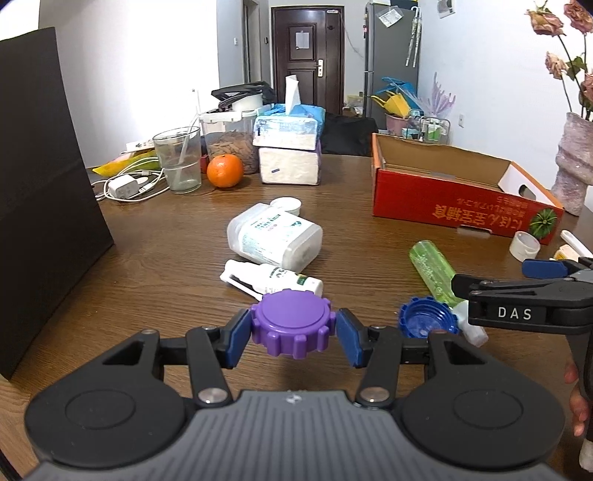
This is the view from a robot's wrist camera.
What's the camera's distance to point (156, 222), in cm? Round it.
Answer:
Around 38 cm.
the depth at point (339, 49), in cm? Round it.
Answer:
Around 356 cm.
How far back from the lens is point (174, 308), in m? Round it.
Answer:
Point (174, 308) sits about 0.25 m away.
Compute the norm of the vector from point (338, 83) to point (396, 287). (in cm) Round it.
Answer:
I'd say 458 cm.
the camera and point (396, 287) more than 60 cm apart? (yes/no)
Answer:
No
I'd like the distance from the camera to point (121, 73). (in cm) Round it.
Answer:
215 cm from the camera.
